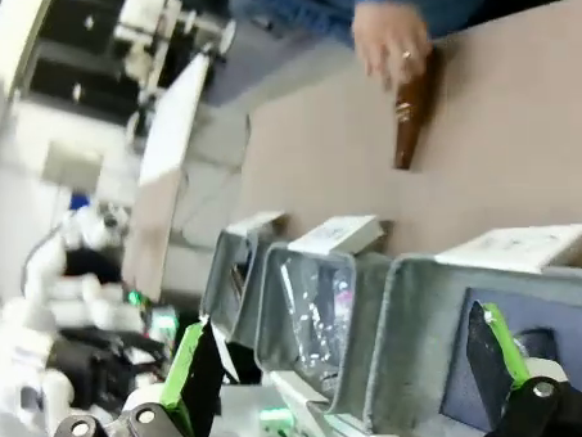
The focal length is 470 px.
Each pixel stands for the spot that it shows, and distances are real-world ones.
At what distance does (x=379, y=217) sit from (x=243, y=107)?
3.410 metres

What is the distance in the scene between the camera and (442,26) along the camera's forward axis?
0.694 meters

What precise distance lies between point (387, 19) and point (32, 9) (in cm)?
526.3

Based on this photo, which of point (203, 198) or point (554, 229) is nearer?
point (554, 229)

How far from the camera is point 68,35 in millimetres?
4781

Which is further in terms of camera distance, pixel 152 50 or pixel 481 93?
pixel 152 50

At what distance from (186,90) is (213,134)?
1088 mm

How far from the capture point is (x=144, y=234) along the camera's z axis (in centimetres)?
250.1

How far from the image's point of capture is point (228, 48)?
15.286 ft

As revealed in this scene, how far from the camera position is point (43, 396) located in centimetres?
44.4

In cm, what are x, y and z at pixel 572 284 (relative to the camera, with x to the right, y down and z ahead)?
(26.6, 6.4, 38.8)

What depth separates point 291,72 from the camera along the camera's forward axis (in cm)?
327.2

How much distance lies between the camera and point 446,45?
653mm

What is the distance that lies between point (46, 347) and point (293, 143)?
2.316 ft

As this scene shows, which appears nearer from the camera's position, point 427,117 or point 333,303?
point 427,117

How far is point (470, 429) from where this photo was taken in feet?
1.546

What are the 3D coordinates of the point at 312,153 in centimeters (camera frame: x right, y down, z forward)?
(4.4, -13.3, 95.7)
